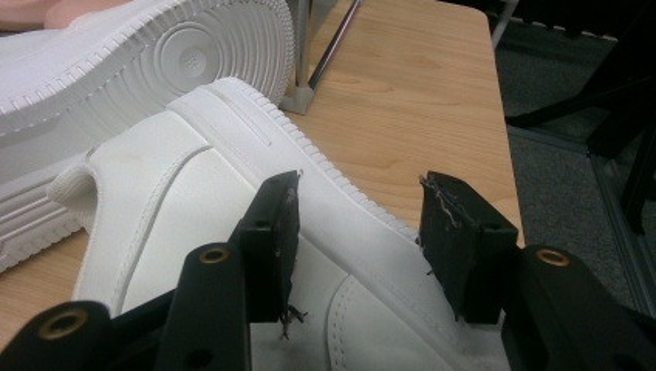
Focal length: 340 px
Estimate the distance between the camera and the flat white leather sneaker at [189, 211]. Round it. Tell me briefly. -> Estimated at 10cm.
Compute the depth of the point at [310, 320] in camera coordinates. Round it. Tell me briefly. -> Its depth is about 9cm.
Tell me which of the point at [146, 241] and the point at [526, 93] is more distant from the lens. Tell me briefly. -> Probably the point at [526, 93].
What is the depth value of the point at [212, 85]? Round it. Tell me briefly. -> 16cm from the camera.
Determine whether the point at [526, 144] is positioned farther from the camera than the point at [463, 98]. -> yes
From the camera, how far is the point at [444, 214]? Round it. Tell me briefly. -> It's roughly 8cm from the lens.
